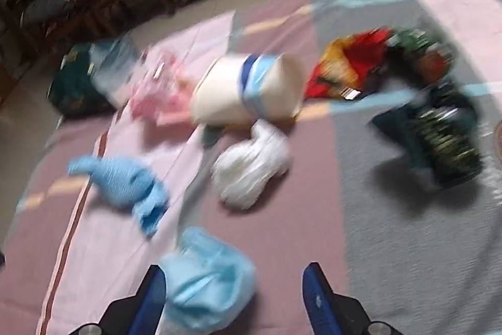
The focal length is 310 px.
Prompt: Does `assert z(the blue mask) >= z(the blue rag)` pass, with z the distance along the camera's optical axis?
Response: no

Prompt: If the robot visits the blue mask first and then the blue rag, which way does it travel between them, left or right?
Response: left

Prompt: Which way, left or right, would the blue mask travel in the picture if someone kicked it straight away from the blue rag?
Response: right

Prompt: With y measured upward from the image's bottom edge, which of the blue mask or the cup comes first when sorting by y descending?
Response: the cup

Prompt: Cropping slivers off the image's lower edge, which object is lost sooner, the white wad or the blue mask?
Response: the blue mask

